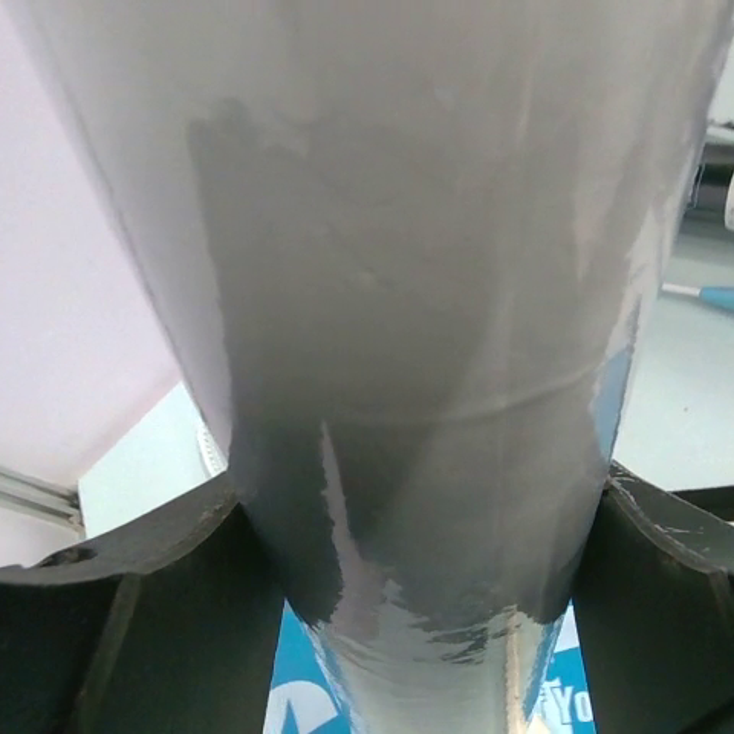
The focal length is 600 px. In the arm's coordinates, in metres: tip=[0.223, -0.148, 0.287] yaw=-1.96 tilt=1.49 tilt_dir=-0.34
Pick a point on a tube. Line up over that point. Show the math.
Tube: pixel (398, 213)
Spot straight below the gripper: (656, 631)
Gap right in the picture ~ 0.045 m, after correcting for the viewing angle (in raw pixels, the point is left of the landing spot)
Gap up in the picture ~ -0.029 m, after correcting for the viewing angle (in raw pixels, the point is above the landing spot)
Picture right, in the arm's axes = (cos(yaw), sin(yaw)) = (cos(-1.96), sin(-1.96)) = (-0.379, -0.925)
Picture up, in the arm's axes = (-sin(yaw), cos(yaw)) = (0.925, -0.379)
Move = gap right * picture right + gap up * picture up = 0.045 * (-0.379, -0.925) + (-0.029) * (0.925, -0.379) = (-0.044, -0.031) m
Goal = tip + move = (0.223, -0.148) + (-0.044, -0.031) = (0.179, -0.179) m
Length of the move = sqrt((-0.044)**2 + (-0.031)**2) = 0.054 m
Lined up before the move (within 0.02 m)? 0.054 >= 0.02, so no
